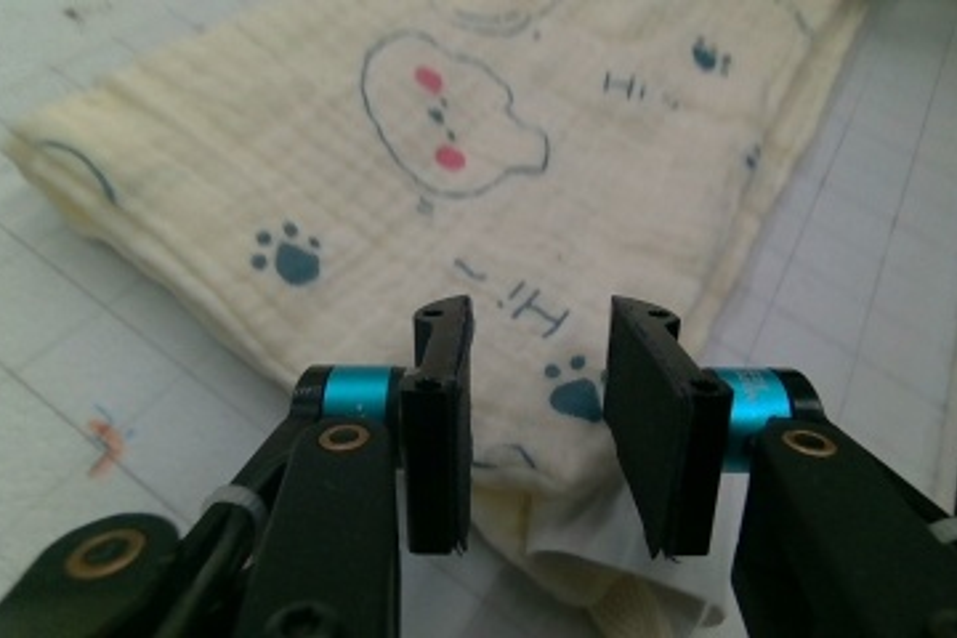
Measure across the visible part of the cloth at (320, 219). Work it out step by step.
True span ~ 16.3 cm
Opposite edges: (9, 145), (715, 313)
Span in the image = sqrt((715 - 9)**2 + (313 - 145)**2) = 726 px
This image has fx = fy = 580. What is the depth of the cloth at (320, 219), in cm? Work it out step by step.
Depth = focal length * true span / span in the image = 580 * 16.3 / 726 = 13.0 cm
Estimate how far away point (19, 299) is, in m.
0.117
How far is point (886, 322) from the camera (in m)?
0.151
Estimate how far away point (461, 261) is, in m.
0.137
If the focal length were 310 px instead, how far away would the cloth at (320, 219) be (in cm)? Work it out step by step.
Depth = focal length * true span / span in the image = 310 * 16.3 / 726 = 7.0 cm
